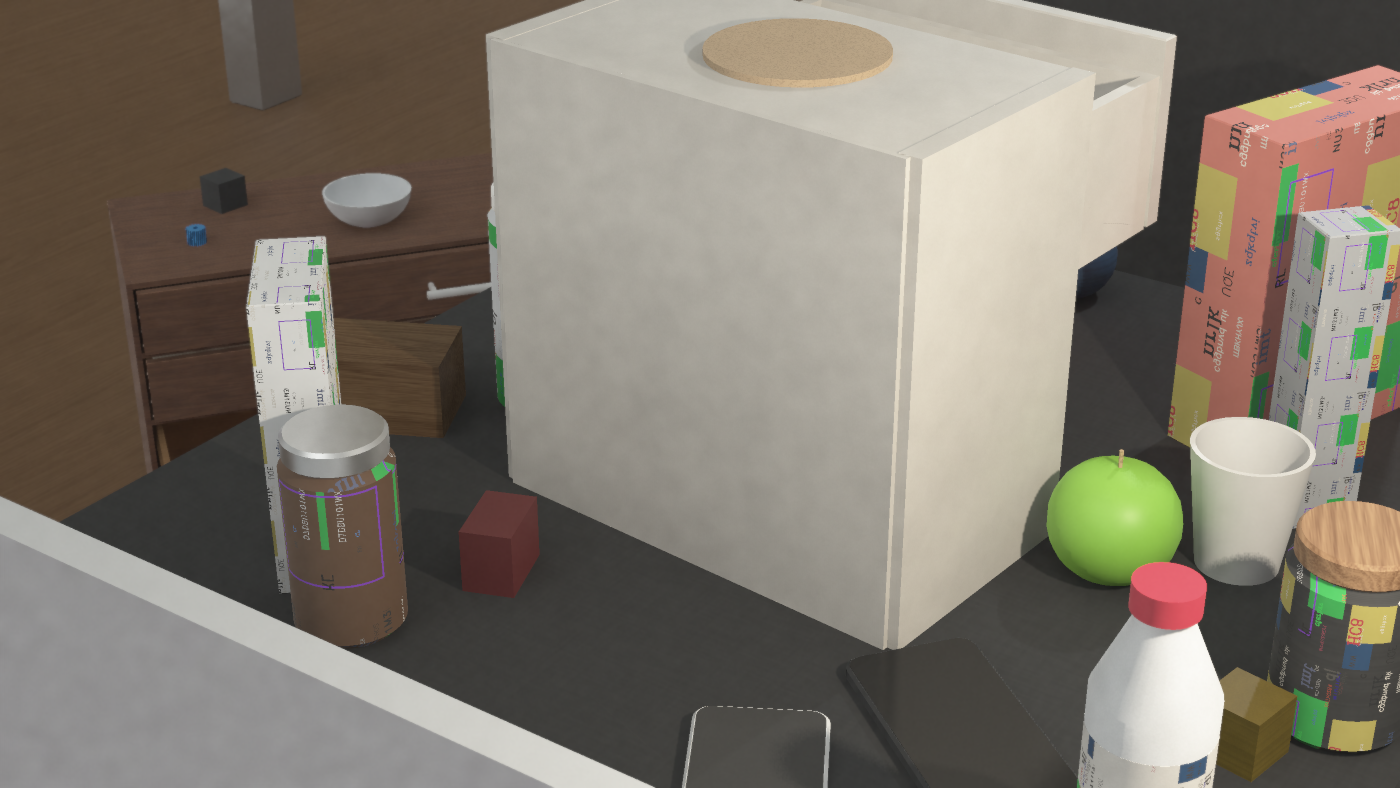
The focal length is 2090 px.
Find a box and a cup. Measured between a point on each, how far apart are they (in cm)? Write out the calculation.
Box: pixel (1334, 342), depth ≈ 116.5 cm
Cup: pixel (1243, 503), depth ≈ 113.5 cm
Difference across the image ≈ 10.6 cm
Depth difference = 116.5 - 113.5 = 3.0 cm
Distance = √(difference across the image² + depth difference²) = √(10.6² + 3.0²) = 11.0 cm
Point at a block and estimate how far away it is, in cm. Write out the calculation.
Location: (499, 544)
Edges: (493, 594), (505, 493)
Size in the image = √((505 - 493)² + (594 - 493)²) = 102 px
Real size ≈ 5.8 cm
Depth = focal length · real size / size in the image = 2090 · 5.8 / 102 = 118.8 cm
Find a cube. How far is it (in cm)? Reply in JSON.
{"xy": [1253, 724], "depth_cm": 100.1}
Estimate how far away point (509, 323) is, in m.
1.217
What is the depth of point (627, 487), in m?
1.201
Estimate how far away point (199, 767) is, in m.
0.865
